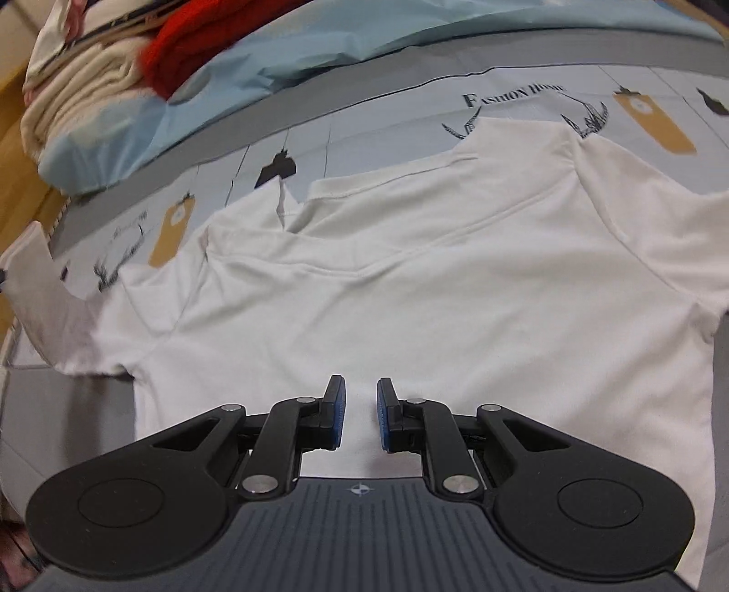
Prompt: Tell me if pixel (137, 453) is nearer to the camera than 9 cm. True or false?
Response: True

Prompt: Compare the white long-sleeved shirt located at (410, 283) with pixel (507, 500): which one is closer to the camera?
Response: Pixel (507, 500)

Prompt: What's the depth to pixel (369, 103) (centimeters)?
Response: Approx. 38.9 cm

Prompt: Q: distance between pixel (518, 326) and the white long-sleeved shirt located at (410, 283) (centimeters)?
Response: Approx. 8.5 cm

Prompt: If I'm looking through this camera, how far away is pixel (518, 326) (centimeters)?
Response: Approx. 20.0 cm

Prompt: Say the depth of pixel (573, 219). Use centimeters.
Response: Approx. 22.0 cm

